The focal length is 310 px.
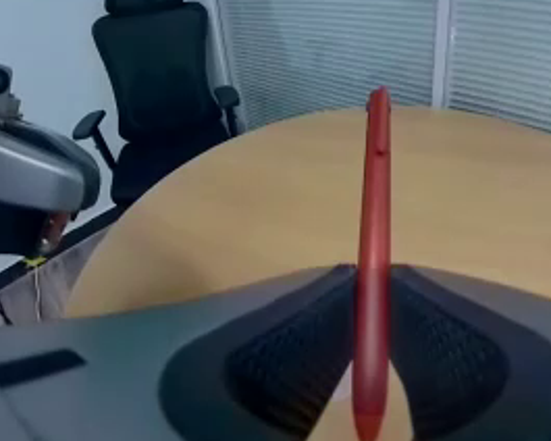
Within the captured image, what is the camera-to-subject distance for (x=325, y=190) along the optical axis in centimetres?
56.3

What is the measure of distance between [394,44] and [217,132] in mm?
938

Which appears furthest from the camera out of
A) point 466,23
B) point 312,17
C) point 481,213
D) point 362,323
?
point 312,17

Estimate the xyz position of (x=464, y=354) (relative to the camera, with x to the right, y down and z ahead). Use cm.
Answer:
(4.5, 3.7, 7.3)

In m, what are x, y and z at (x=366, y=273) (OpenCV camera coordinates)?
(0.034, 0.021, 0.122)

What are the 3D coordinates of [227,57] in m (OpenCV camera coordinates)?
(-0.267, -0.763, 1.415)

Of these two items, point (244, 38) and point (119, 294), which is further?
point (244, 38)

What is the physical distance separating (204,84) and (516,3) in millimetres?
1312

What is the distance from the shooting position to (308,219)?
520 millimetres

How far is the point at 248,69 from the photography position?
1341mm

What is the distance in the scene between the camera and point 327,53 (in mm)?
938

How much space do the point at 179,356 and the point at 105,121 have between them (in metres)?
1.699

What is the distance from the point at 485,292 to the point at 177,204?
570 millimetres

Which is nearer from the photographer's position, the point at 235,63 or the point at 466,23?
the point at 466,23

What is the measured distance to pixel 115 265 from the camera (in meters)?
0.515

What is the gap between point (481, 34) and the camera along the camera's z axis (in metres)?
0.542

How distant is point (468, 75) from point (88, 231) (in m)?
1.917

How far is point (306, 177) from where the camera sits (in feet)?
1.958

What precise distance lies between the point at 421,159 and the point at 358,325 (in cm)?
53.9

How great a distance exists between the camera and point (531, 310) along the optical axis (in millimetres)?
67

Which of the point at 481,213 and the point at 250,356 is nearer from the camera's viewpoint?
the point at 250,356

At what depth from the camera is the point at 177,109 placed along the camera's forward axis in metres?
1.432

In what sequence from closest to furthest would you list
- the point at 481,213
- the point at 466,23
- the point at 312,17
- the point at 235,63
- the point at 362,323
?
1. the point at 362,323
2. the point at 481,213
3. the point at 466,23
4. the point at 312,17
5. the point at 235,63
